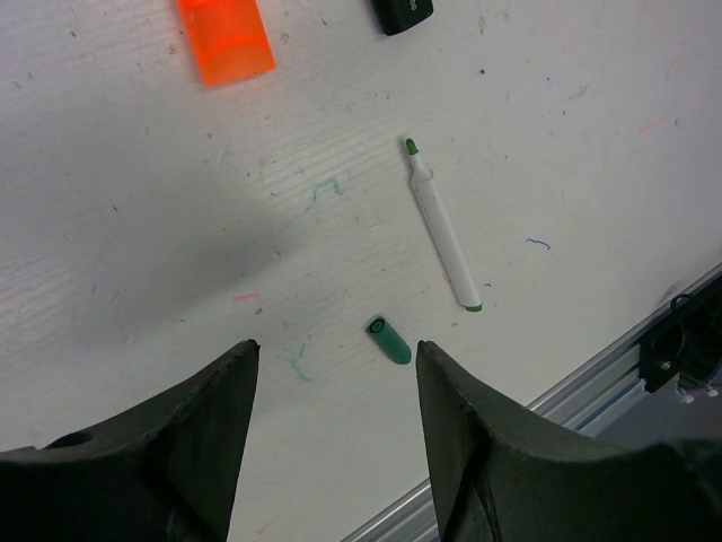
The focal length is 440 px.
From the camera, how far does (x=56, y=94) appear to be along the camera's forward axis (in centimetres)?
14.4

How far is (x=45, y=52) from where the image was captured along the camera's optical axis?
0.14m

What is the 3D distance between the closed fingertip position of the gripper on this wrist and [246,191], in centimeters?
8.2

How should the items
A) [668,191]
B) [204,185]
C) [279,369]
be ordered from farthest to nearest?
[668,191] > [279,369] > [204,185]

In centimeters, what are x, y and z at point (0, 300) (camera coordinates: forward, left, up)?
(15.7, 13.3, -0.9)

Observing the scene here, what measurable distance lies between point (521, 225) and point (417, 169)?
0.09 m

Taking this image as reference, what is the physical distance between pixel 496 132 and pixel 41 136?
20.1 centimetres

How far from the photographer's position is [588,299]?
1.077 feet

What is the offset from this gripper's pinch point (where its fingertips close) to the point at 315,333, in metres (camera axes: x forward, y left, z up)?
(0.078, 0.019, -0.006)

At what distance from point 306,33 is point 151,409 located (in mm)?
150

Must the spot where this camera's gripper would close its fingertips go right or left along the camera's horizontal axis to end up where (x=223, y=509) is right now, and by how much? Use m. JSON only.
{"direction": "left", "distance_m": 0.028}

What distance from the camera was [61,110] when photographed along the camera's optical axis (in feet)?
0.48

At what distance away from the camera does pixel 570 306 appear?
1.053 feet

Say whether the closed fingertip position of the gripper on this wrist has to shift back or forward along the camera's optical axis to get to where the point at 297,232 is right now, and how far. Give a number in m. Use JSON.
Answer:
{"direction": "forward", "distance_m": 0.053}

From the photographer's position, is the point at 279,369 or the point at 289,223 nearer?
the point at 289,223

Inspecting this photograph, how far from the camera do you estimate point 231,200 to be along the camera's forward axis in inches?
7.20

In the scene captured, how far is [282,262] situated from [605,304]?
0.27 m

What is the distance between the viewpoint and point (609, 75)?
25.7 cm

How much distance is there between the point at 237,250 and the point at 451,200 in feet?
0.38

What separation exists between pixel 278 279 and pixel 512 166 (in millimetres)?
145

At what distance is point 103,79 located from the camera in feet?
0.49

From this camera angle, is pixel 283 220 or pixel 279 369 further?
pixel 279 369

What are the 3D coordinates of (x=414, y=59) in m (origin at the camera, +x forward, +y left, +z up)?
(0.198, -0.021, 0.097)

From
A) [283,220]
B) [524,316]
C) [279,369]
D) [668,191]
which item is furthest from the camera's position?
[668,191]

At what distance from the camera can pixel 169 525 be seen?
0.07m

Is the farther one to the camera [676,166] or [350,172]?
[676,166]

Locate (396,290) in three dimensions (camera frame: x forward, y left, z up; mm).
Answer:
(241, -15, -9)
